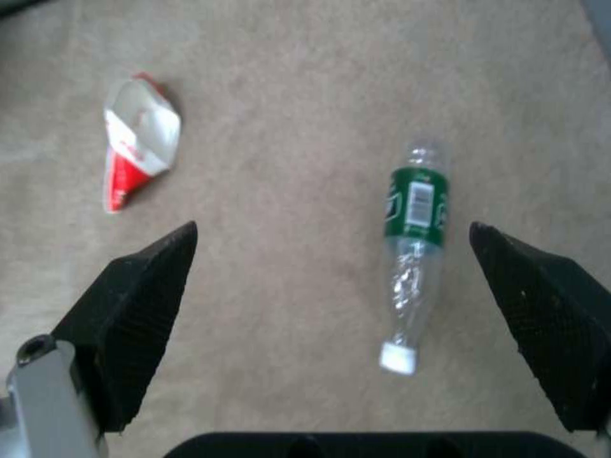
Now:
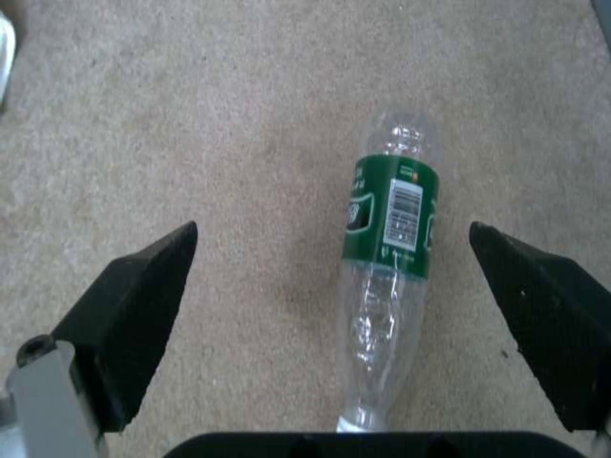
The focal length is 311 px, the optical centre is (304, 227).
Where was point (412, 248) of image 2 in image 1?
[427, 224]
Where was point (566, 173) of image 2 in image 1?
[569, 170]
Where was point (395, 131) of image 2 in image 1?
[415, 151]
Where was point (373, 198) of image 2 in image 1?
[400, 196]
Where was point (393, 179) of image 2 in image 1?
[413, 182]
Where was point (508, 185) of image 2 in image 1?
[516, 183]
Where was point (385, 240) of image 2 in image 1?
[408, 221]
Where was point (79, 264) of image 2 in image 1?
[216, 255]
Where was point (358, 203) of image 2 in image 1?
[391, 201]
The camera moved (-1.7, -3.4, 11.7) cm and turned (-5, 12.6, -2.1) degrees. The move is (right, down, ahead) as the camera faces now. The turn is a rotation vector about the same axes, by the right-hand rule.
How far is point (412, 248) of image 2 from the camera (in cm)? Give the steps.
Same point in image 1: (427, 224)
Lens distortion: small
With the camera's turn undone = (427, 224) rotated by (5, -12.6, 2.1) degrees = (354, 201)
Shift in x = 354 - 412 = -58 px
Pixels from centre = 354 - 304 = 50 px
Depth = (focal length * move right - pixels from centre * move ahead) / shift = (311 * (-1.7) - 50 * 11.7) / (-58) = (-528.7 - 585) / (-58) = -1113.7 / (-58) = 19.2 cm
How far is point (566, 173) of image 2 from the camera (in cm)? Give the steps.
Same point in image 1: (569, 170)
Lens distortion: small, but non-square pixels can throw off triangulation
Estimated depth: about 26.7 cm
